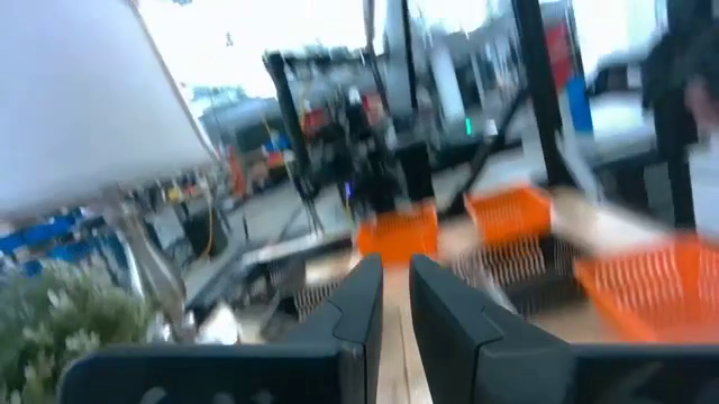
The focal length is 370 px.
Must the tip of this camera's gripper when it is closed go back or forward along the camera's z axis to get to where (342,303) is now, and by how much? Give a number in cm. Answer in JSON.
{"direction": "back", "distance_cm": 3.7}

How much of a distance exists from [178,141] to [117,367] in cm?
42.2

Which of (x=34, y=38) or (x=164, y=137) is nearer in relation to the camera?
(x=34, y=38)

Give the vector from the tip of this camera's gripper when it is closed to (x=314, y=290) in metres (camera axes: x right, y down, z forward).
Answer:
(-0.084, 0.109, 0.442)

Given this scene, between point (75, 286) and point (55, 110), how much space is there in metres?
0.152

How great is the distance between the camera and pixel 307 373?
1.40 inches

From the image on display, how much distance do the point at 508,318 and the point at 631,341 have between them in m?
0.320

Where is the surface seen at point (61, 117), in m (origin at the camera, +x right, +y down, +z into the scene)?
(-0.260, -0.076, 0.311)

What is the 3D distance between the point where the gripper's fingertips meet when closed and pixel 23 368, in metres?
0.304

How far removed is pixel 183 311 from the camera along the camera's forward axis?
479mm

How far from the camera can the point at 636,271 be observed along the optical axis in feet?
1.207

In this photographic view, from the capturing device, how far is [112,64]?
345 mm

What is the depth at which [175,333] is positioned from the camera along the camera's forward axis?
466mm

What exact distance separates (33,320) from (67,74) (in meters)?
0.208

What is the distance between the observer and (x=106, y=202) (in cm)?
41.2

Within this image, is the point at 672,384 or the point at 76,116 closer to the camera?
the point at 672,384

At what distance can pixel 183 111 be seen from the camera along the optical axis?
1.368ft

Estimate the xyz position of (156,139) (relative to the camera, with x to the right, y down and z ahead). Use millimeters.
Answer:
(-212, -68, 372)

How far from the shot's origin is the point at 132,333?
0.319 meters

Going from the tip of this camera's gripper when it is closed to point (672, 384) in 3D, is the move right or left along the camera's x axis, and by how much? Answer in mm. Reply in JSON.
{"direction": "right", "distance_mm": 21}

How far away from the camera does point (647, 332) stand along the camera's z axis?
287mm

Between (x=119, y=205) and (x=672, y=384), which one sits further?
(x=119, y=205)

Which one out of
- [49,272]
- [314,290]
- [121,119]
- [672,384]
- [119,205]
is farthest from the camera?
[314,290]

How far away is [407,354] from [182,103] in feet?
1.241

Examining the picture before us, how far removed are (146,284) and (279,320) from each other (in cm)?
17.2

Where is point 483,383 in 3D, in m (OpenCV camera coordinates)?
(0.019, 0.028, 0.057)

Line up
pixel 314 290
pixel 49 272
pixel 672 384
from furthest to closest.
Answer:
pixel 314 290
pixel 49 272
pixel 672 384
